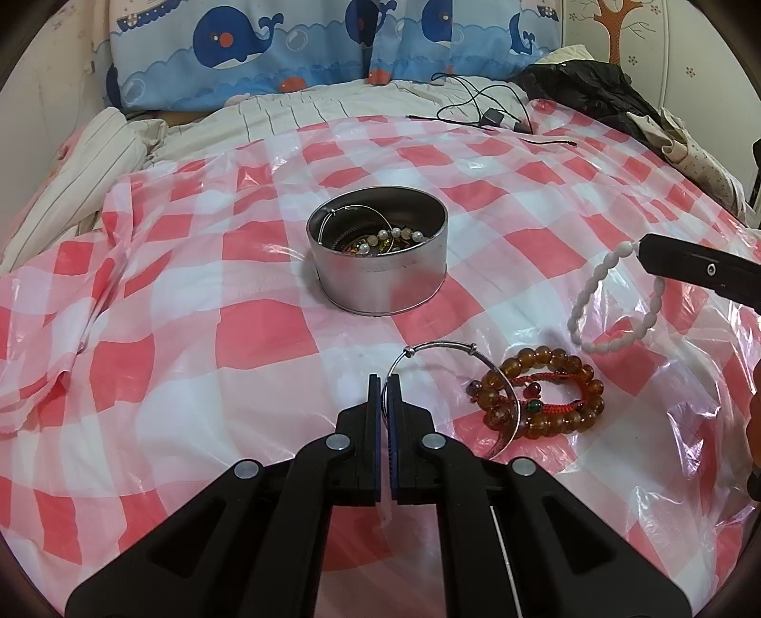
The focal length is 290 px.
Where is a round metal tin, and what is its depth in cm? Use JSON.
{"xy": [377, 265], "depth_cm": 16.9}
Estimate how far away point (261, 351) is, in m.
0.148
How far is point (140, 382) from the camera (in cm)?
12.7
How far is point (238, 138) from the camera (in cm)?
50.2
